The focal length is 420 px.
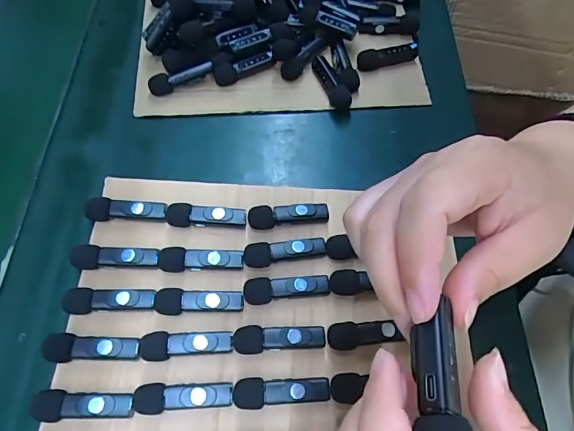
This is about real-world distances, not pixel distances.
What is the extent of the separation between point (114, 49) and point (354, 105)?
252 mm

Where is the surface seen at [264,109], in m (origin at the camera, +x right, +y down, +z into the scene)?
(-0.022, -0.105, 0.419)

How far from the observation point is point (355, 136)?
407 millimetres

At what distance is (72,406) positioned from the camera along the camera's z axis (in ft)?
0.90

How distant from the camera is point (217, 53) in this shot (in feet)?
1.40

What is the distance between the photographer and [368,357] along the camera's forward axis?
307 millimetres

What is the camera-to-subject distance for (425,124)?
411mm

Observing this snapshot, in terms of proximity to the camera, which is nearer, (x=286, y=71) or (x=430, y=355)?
(x=430, y=355)

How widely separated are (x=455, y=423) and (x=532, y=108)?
51.0cm

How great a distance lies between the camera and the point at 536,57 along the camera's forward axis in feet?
1.99

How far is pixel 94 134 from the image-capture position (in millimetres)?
395

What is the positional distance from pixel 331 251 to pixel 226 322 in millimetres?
98

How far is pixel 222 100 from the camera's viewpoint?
0.42m

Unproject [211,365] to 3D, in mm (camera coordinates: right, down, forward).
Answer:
(-55, 108, 305)

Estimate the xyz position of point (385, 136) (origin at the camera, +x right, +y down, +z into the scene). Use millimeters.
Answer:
(94, -75, 404)

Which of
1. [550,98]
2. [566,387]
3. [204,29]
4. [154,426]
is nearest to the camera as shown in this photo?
[154,426]

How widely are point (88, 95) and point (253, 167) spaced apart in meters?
0.18

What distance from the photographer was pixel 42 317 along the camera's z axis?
31.3 centimetres

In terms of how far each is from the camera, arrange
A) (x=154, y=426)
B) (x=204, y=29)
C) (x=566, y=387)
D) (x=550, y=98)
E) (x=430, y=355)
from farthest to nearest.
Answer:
1. (x=550, y=98)
2. (x=204, y=29)
3. (x=566, y=387)
4. (x=154, y=426)
5. (x=430, y=355)

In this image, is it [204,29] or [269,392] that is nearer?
[269,392]

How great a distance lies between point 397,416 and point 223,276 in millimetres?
213

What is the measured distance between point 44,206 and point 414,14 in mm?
421

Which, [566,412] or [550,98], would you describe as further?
[550,98]
